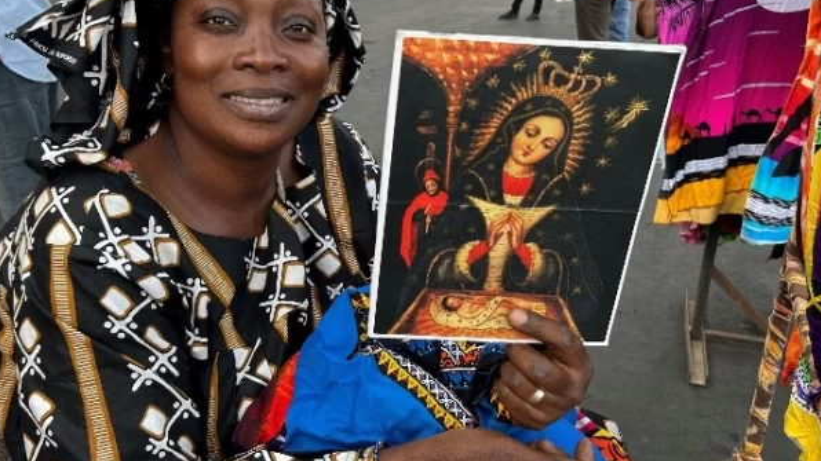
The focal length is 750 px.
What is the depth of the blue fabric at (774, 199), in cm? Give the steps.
Edge pixels: (776, 158), (755, 245)
Real span ≈ 20.9 cm
Span in pixels = sqrt((776 - 755)^2 + (245 - 158)^2) = 89 px
Depth = focal length * real span / span in pixels = 750 * 20.9 / 89 = 176.1 cm
